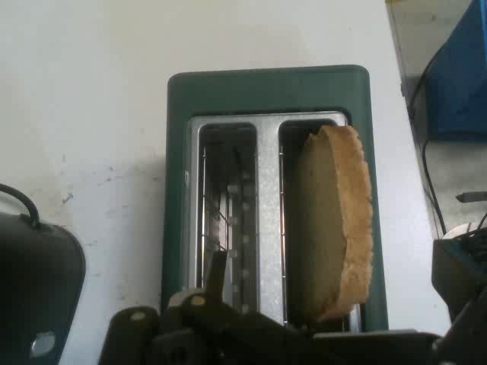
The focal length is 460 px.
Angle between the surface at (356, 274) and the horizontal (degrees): 26
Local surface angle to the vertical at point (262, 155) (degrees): 82
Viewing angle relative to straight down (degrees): 15
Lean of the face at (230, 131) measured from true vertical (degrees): 0
